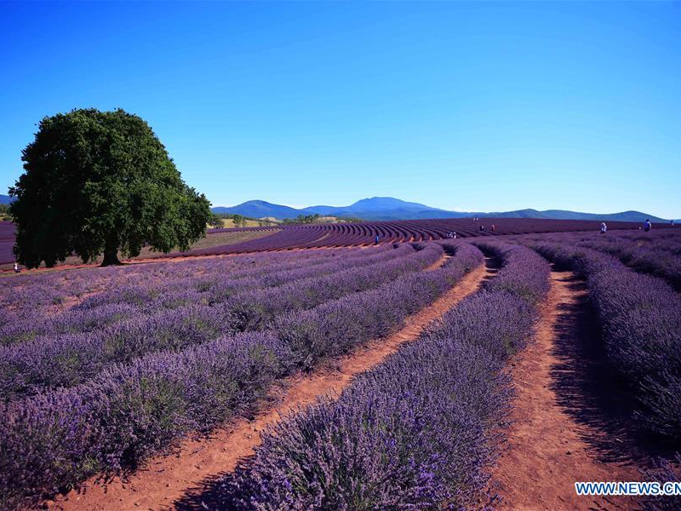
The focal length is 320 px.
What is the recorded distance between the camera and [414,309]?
7.13 metres

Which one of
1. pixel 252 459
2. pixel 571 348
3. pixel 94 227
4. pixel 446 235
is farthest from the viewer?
pixel 446 235

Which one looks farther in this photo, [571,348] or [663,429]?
[571,348]

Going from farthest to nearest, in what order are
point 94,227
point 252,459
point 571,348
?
point 94,227
point 571,348
point 252,459

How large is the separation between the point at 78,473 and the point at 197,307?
10.9 ft

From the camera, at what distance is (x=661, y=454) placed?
2720mm

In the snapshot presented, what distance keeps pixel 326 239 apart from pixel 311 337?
33.8 m

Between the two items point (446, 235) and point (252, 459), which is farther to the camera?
point (446, 235)

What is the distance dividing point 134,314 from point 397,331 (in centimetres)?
486

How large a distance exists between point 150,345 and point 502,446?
4.17 m

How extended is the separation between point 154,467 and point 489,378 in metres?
3.12

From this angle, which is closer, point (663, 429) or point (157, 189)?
point (663, 429)

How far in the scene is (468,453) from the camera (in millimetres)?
2255

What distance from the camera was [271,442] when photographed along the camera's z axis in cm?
207

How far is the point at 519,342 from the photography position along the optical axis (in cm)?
493

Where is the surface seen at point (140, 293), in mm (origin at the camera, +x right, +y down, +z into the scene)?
(-4962, 949, 7721)

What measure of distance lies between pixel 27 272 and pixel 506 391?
23.0 m

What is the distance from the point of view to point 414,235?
131ft

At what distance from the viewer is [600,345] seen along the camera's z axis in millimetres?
5294

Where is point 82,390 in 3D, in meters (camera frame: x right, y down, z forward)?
(-2.27, 1.18, 2.70)

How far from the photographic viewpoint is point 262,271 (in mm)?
11448

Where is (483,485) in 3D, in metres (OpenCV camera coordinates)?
(0.97, 1.57, 2.23)

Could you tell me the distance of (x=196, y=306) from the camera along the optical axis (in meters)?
5.56
